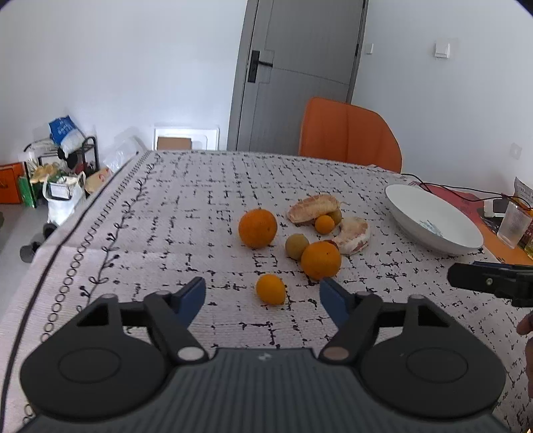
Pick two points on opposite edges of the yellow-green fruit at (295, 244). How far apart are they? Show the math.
Physical size ≈ 2.8 cm
Edge pixels: (288, 256), (302, 234)
Size in the image = √((302 - 288)² + (256 - 234)²) = 26 px
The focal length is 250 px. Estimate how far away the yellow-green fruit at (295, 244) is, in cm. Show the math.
Distance from the camera = focal length × physical size / size in the image = 250 × 2.8 / 26 = 26.9 cm
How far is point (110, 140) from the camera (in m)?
1.49
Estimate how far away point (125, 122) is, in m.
1.45
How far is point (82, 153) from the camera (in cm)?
129.0
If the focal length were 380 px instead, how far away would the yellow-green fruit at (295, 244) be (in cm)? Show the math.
Distance from the camera = focal length × physical size / size in the image = 380 × 2.8 / 26 = 40.9 cm
